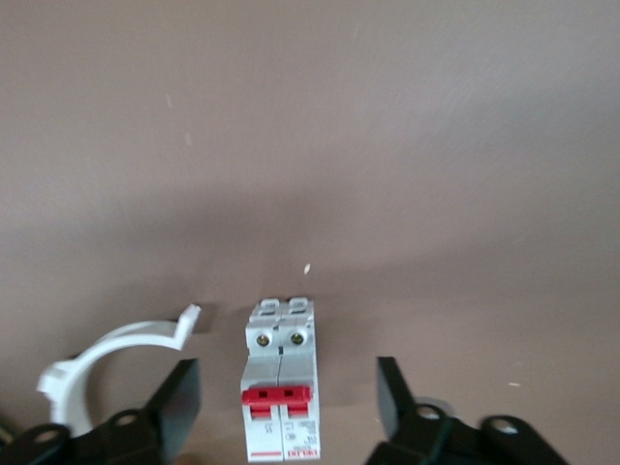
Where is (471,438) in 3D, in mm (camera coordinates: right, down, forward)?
(45, 57, 104)

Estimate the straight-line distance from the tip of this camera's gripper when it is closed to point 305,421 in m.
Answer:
0.033

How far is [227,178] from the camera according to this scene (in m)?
0.220

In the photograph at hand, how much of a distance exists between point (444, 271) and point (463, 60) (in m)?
0.122

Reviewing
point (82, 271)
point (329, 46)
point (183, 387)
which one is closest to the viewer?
point (183, 387)

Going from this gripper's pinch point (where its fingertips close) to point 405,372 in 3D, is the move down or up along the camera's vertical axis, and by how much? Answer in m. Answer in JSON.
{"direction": "down", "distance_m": 0.030}

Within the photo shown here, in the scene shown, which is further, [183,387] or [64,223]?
[64,223]

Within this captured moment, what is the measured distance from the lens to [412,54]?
207mm

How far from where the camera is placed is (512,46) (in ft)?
0.678

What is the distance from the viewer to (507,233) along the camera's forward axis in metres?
0.226

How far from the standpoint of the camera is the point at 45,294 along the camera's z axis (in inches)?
9.12

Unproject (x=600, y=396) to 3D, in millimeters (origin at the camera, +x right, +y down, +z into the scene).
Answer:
(190, 108, 246)

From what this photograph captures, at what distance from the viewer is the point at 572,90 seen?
211 millimetres

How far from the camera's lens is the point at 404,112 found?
8.39 inches

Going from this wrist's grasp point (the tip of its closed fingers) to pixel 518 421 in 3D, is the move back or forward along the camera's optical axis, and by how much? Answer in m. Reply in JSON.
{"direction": "back", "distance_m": 0.063}

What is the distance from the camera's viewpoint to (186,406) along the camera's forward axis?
0.458 ft

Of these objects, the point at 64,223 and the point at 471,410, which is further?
the point at 471,410

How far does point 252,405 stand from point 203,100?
0.163 m

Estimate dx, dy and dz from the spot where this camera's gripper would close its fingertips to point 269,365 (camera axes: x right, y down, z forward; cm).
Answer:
(-1.0, 0.5, 2.2)

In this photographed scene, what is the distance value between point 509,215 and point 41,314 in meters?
0.296

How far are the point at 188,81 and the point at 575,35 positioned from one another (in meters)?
0.217

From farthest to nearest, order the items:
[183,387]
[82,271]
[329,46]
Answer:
[82,271], [329,46], [183,387]

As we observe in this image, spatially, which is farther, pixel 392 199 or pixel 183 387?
pixel 392 199

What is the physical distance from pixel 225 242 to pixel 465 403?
18.9cm

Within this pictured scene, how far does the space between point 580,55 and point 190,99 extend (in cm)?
22.0

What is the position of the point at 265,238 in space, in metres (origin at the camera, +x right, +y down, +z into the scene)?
(-0.028, 0.003, 0.226)

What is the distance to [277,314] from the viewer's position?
0.692ft
